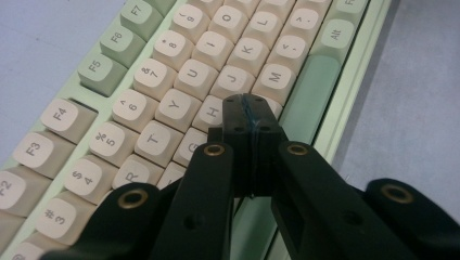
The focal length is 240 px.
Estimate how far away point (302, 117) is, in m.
0.107
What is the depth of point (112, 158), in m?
0.105
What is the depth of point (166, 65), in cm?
11.8
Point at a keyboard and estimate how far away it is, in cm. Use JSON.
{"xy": [163, 53], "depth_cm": 11.9}
